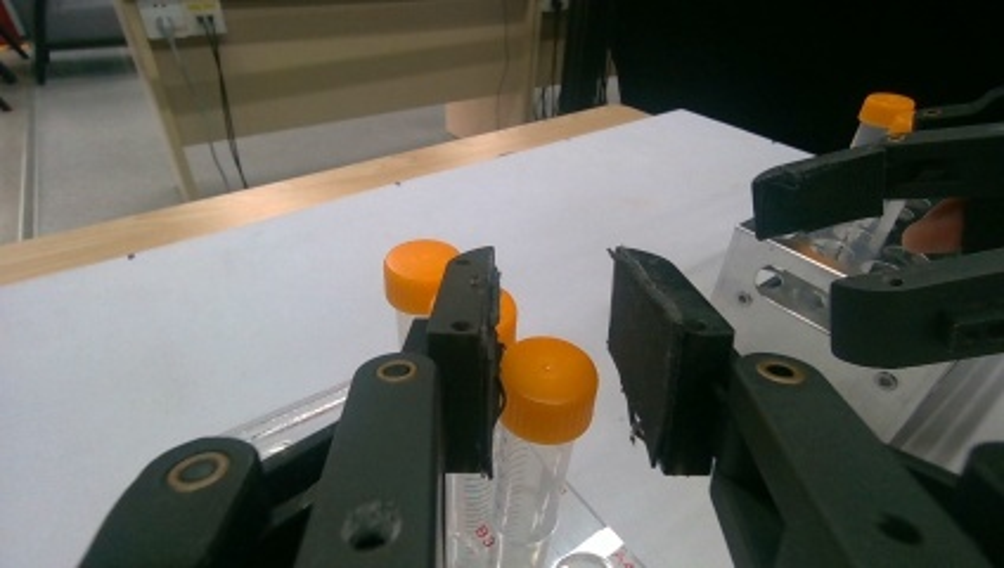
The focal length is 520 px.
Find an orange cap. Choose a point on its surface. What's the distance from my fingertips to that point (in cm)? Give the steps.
Where the fingertips would meet: pixel (547, 293), depth ≈ 11.2 cm
Orange cap: pixel (548, 370), depth ≈ 10.2 cm
Forward = object depth − fingertip depth = 10.2 − 11.2 = -1.0 cm
Right of the fingertips ≈ -0.1 cm
Down from the fingertips ≈ 1.5 cm
Distance = √(forward² + right² + down²) = √((-1.0)² + (-0.1)² + 1.5²) = 1.8 cm
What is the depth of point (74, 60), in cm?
342.2
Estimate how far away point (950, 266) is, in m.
0.11
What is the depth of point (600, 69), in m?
1.54
